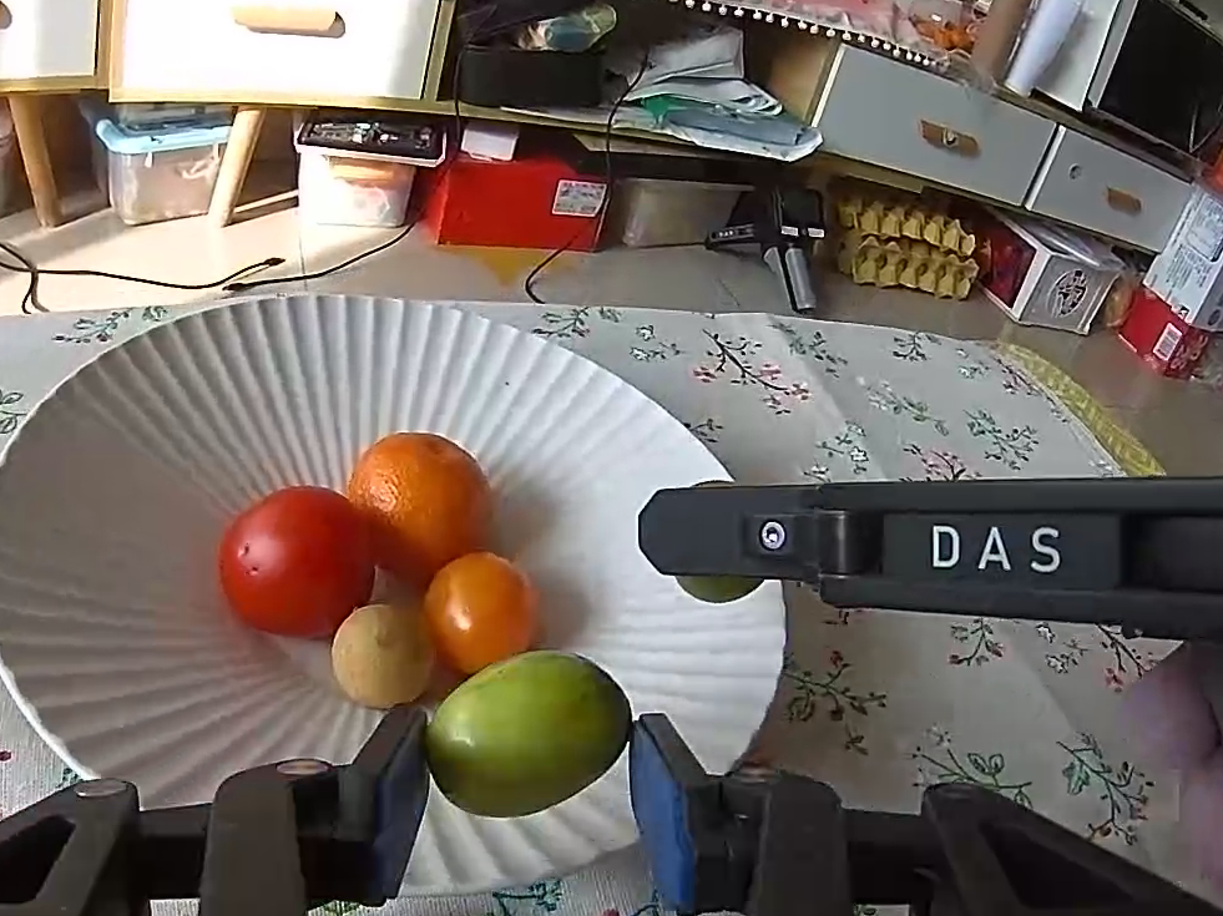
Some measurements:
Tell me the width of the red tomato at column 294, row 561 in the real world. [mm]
Close to 39 mm.
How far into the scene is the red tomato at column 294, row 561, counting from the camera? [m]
0.219 m or so.
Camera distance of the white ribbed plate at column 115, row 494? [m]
The camera is 0.230 m from the white ribbed plate at column 115, row 494.
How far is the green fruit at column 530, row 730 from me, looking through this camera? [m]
That's 0.137 m.
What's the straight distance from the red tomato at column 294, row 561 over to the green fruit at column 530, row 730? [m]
~0.101 m
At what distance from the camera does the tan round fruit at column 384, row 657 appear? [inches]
It's about 8.4 in away.
